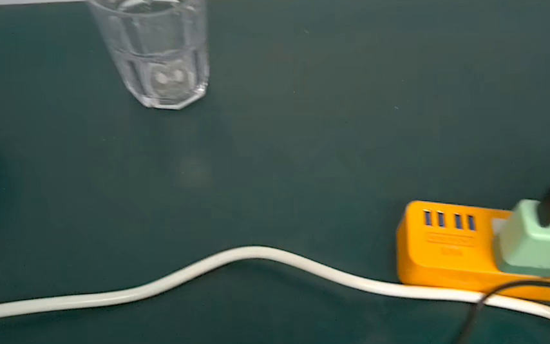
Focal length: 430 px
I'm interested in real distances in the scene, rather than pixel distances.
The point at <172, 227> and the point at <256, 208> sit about fifty-nine millimetres from each other.
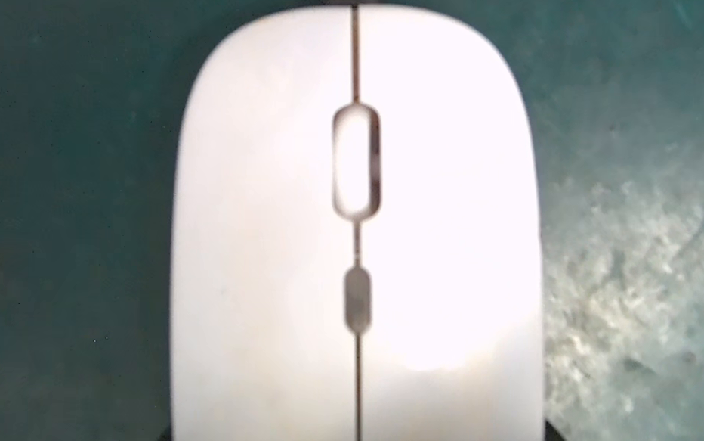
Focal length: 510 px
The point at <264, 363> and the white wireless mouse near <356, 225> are twenty-five millimetres apart.
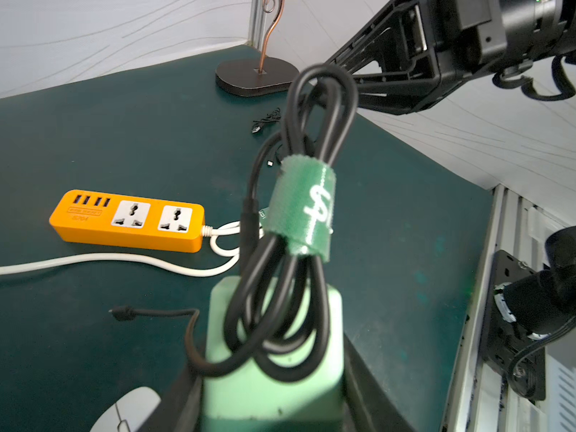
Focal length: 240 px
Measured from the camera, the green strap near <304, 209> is sixty-nine millimetres away.
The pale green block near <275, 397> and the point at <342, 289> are two hundred sixty-two millimetres apart.
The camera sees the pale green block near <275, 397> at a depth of seventy-one millimetres.
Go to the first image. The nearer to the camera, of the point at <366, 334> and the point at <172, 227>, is the point at <366, 334>.
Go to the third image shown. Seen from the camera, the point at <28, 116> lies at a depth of three hundred thirty-six millimetres.
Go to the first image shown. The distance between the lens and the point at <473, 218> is two hundred seventy-nine millimetres.
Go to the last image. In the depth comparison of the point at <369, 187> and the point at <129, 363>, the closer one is the point at <129, 363>.
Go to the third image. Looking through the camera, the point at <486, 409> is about two hundred eighty-two millimetres away.
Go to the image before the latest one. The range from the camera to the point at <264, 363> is eighty-two millimetres.
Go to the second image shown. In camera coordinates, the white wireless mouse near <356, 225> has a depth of eighty-one millimetres.
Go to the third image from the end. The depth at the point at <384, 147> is three hundred fifty-seven millimetres.
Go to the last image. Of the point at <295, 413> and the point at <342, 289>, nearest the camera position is the point at <295, 413>.
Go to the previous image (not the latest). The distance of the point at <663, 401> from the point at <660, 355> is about eight millimetres.
